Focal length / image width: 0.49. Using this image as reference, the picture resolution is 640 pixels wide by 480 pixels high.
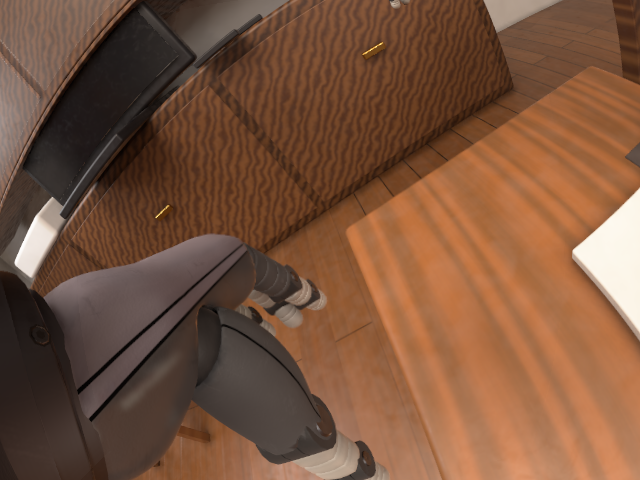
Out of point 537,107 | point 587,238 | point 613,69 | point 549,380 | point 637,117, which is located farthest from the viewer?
point 613,69

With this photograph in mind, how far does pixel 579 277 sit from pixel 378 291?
0.951ft

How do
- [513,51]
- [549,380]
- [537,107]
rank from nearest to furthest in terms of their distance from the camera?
[549,380] → [537,107] → [513,51]

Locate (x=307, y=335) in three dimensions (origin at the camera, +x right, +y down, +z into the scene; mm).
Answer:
(-44, 339, 1071)

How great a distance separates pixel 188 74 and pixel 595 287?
2.001 m

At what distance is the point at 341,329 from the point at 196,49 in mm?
1683

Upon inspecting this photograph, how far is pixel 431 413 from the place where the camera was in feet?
0.999

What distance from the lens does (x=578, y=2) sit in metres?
1.313

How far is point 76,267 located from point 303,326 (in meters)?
1.302

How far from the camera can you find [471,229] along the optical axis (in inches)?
16.80

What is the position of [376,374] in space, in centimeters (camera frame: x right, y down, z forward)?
(16.3, 38.7, 83.0)

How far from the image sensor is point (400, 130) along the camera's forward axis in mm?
1252

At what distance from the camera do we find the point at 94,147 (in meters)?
1.057

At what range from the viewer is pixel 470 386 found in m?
0.298

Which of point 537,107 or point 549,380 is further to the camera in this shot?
point 537,107

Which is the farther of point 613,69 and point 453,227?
point 613,69

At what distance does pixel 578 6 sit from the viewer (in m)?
1.285

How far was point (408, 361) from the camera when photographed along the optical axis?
364mm

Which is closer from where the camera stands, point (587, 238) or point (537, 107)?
point (587, 238)

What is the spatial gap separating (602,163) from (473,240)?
259 millimetres

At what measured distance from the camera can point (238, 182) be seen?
4.152 feet

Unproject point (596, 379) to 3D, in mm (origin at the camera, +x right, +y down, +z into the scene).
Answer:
(288, 145, 210)

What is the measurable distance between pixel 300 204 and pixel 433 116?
0.718 m
